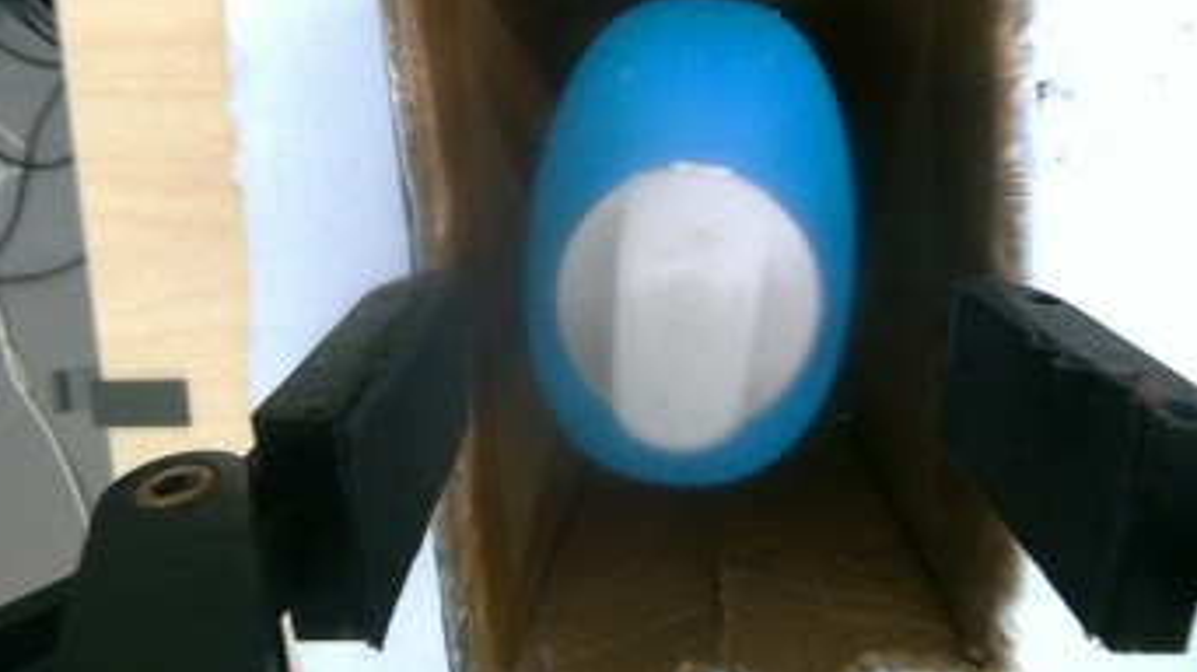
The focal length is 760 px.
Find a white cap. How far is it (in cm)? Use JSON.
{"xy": [691, 309], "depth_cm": 9.2}
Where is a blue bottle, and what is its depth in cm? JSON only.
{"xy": [691, 148], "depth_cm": 11.1}
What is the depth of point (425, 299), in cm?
9.0
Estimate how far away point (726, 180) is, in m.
0.095
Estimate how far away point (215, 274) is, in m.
0.322
